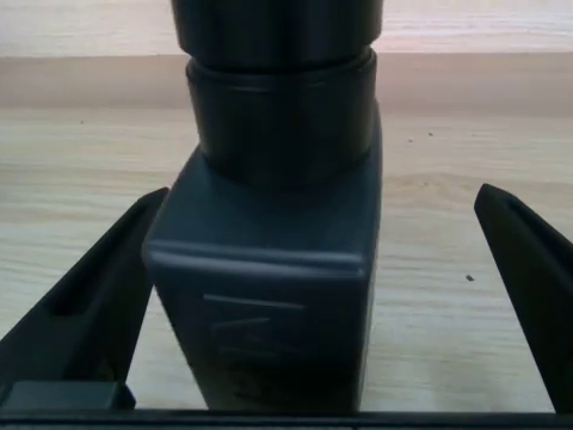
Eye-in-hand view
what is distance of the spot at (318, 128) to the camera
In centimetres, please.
5.9
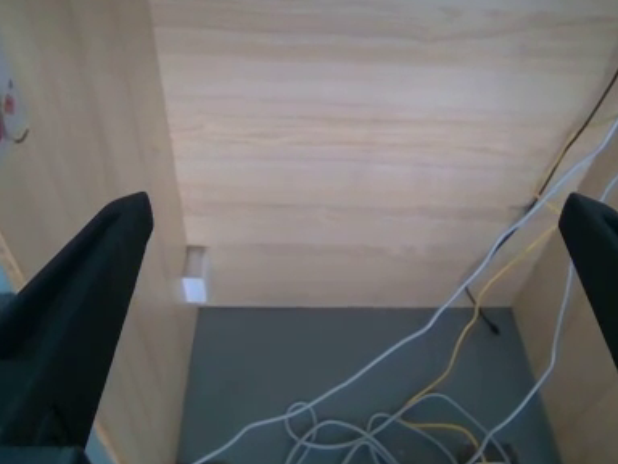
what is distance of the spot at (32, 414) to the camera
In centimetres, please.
8.1
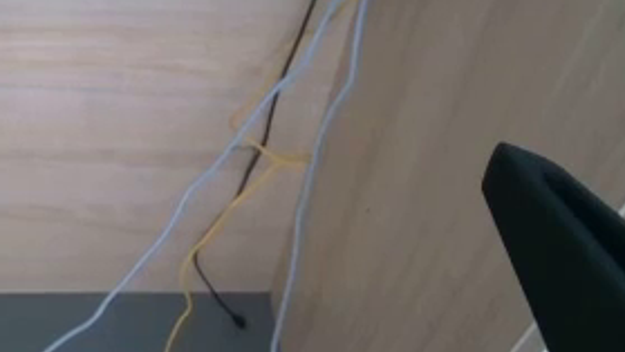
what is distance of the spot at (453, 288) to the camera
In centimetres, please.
68.6
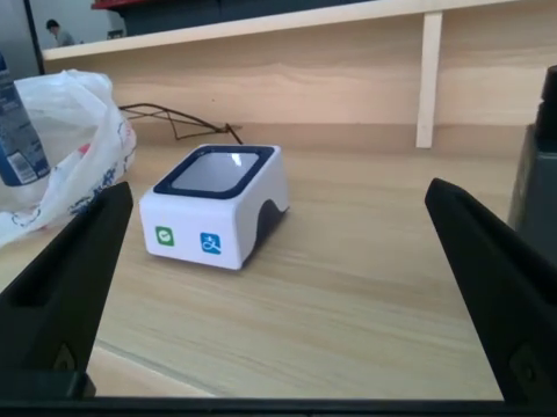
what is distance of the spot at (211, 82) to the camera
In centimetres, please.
68.9
